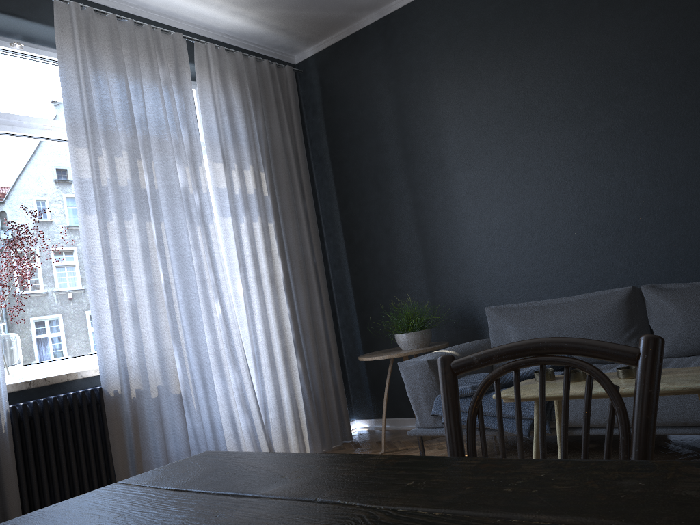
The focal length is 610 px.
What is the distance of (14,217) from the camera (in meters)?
3.21

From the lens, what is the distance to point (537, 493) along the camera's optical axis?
1.67 feet

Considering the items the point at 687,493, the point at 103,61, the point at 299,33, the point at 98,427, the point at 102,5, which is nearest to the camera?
the point at 687,493

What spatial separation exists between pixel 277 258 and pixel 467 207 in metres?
1.31

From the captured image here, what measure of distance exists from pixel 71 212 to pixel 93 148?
498 mm

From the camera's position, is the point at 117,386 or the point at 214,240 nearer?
the point at 117,386

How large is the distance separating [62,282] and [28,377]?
21.4 inches

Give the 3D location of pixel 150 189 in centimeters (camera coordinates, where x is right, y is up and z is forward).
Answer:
(-111, 46, 338)

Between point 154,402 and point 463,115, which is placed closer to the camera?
point 154,402

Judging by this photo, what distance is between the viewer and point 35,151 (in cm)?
336

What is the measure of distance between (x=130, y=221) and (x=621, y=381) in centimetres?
252

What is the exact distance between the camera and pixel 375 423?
457 centimetres

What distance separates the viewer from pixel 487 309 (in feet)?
11.9

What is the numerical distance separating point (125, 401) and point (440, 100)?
272 centimetres

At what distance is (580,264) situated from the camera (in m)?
3.57

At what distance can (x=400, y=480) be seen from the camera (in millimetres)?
613

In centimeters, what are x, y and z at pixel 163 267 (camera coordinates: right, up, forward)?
(-103, 3, 335)

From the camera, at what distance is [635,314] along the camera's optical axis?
3.12 metres

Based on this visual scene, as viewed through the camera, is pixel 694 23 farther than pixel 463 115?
No

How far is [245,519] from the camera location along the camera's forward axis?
0.57m

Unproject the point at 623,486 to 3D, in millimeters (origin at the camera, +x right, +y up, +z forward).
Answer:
(221, -173, 490)

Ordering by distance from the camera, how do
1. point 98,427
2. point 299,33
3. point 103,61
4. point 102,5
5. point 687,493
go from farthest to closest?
1. point 299,33
2. point 102,5
3. point 103,61
4. point 98,427
5. point 687,493

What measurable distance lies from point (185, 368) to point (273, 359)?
69 cm
